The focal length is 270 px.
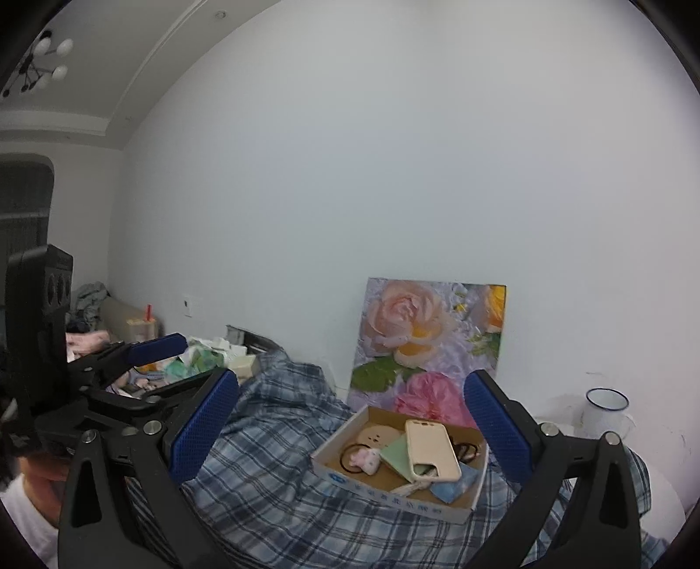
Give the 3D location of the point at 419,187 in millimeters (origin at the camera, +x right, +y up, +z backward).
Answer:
(159, 236, -558)

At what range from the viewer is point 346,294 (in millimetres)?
657

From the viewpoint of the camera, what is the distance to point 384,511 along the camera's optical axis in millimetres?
266

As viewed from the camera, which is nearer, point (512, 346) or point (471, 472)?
point (471, 472)

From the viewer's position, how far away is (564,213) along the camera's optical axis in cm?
40.9

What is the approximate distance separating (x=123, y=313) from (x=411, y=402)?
1.96m

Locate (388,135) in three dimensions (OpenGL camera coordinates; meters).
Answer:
(0.098, 0.388, -0.580)

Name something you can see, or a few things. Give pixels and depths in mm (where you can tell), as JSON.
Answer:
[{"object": "black hair tie", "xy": [365, 460]}, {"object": "white enamel mug", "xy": [606, 412]}, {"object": "shallow cardboard box", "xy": [333, 475], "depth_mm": 312}, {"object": "flower painting", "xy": [431, 346], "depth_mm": 495}, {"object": "blue plaid cloth", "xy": [271, 486], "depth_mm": 307}, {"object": "cream phone case", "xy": [431, 449], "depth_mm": 344}]

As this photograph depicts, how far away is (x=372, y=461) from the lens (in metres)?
0.34

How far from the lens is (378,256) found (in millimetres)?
612

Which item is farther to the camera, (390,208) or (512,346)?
(390,208)

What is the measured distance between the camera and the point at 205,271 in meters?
0.94

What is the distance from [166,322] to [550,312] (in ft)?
5.10

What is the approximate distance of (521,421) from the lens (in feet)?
0.24

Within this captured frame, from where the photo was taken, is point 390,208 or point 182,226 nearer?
point 390,208

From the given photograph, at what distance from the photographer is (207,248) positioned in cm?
93.4

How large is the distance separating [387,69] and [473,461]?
935 mm

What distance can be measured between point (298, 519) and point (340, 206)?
647 millimetres
